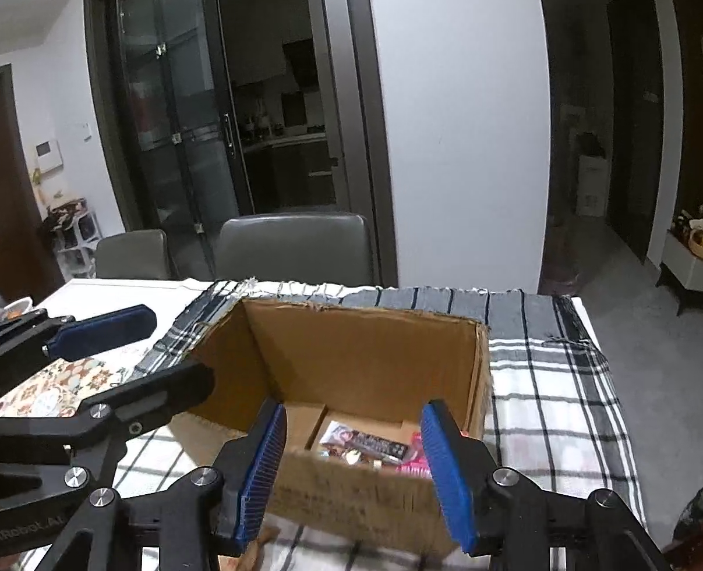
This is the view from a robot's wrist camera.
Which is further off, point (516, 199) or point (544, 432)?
Point (516, 199).
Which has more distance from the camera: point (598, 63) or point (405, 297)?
Point (598, 63).
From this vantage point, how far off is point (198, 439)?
Around 228 millimetres.
